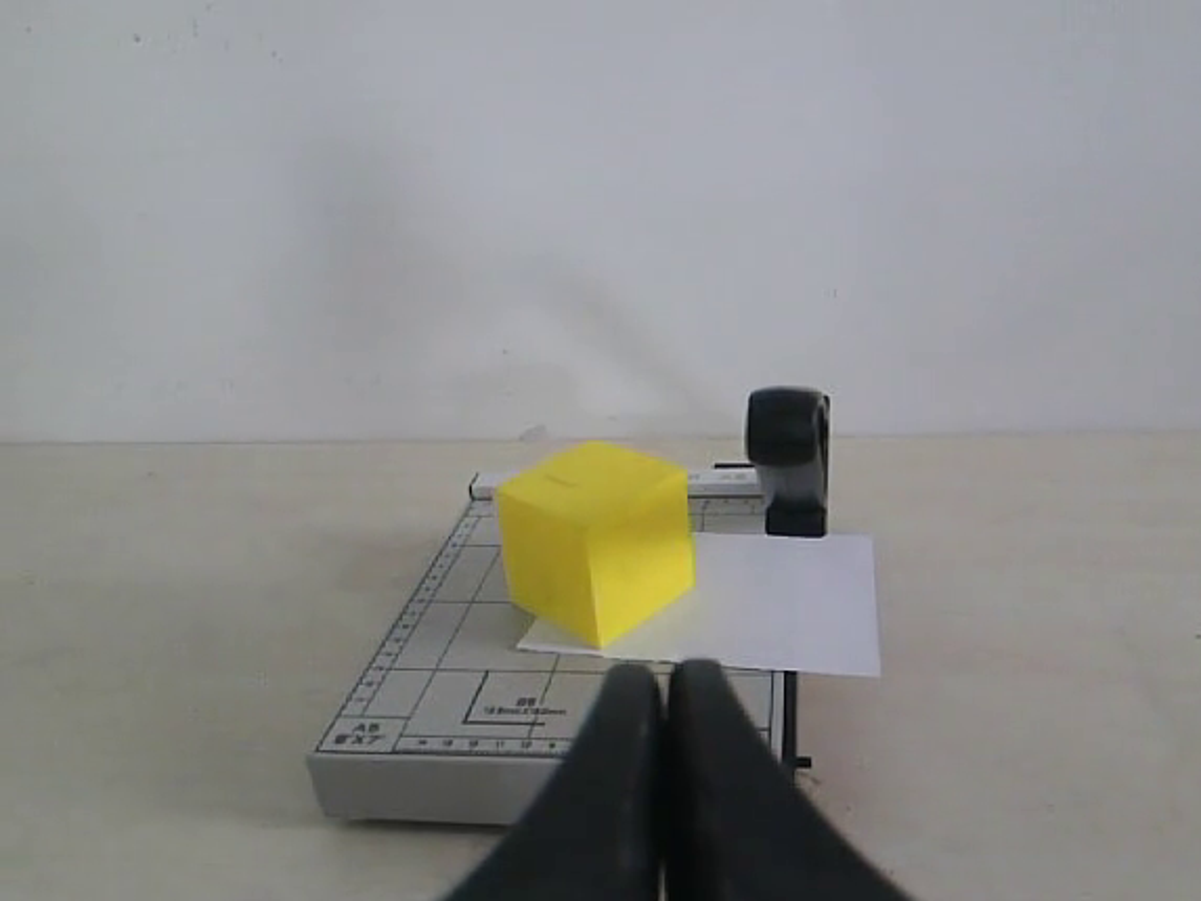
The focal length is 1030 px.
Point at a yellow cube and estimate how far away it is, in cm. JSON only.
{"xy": [594, 522], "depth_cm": 41.0}
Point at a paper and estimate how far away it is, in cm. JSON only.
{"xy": [776, 602], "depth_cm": 45.0}
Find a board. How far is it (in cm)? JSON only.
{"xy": [453, 723], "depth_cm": 39.5}
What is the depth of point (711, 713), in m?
0.10
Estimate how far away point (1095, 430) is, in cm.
66.6
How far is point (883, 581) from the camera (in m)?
0.53
